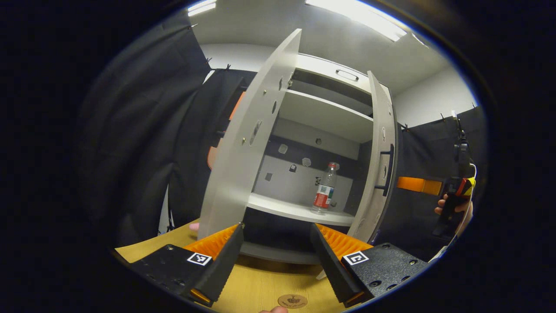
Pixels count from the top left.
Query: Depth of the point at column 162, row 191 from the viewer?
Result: about 671mm
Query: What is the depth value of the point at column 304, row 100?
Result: about 470mm
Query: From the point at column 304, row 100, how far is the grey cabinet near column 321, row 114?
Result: about 116mm
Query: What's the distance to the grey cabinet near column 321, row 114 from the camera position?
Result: about 539mm
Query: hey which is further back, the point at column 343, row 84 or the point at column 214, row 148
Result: the point at column 214, row 148
